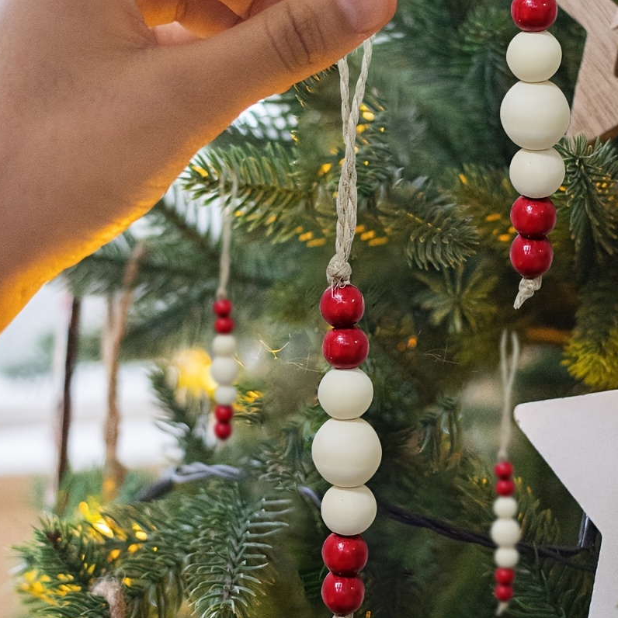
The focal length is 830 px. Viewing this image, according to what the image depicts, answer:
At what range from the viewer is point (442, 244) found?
483mm

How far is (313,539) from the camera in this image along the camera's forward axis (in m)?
0.53

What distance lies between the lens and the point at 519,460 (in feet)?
2.06

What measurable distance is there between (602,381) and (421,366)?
0.11 metres

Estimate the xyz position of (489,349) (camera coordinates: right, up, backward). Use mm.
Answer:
(123, -28, -564)

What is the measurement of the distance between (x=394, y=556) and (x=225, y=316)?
242mm

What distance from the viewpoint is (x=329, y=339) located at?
359 millimetres

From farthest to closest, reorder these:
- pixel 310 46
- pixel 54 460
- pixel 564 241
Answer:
pixel 54 460 > pixel 564 241 > pixel 310 46

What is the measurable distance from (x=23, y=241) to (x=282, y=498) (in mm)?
220

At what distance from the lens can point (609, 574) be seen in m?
0.45

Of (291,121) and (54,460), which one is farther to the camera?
(54,460)

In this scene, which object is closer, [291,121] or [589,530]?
[589,530]

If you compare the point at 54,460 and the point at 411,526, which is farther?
the point at 54,460

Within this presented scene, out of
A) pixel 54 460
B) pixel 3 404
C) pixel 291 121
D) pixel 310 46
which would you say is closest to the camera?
pixel 310 46

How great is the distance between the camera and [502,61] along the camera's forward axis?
0.52 m

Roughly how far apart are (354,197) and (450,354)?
0.23 meters

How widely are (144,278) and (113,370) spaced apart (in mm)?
95

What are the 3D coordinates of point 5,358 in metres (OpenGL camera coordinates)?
(-0.47, -0.08, -1.32)

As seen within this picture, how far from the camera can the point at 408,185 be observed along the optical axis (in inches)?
20.2

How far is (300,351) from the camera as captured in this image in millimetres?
559

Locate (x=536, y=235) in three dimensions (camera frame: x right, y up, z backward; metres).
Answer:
(0.10, 0.03, -0.35)

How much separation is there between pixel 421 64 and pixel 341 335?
0.28m

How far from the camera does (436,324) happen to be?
527 millimetres
